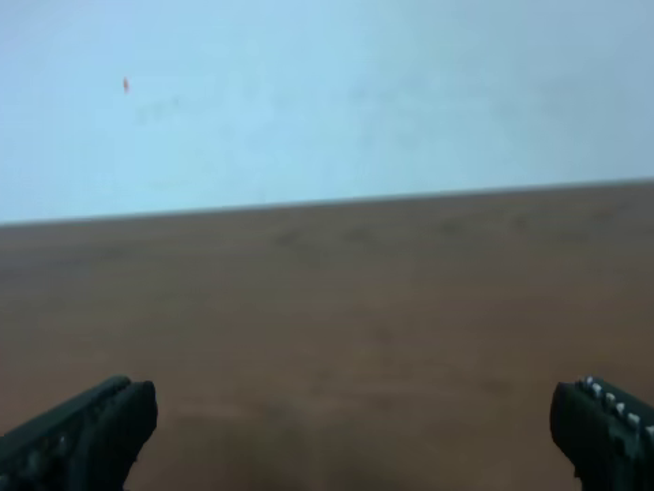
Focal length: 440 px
Operator: Depth estimate for the pale wall at [353, 94], please. I need it in cm. A rough figure will do. Return JSON.
Robot: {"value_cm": 55}
Operator: Camera-to-point [473, 355] range in cm? A rough figure will do. Return JSON.
Robot: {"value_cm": 34}
Operator: Please tell me the depth of point [282, 182] as seen from the camera. I need it in cm. A rough figure will do. Return JSON.
Robot: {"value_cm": 60}
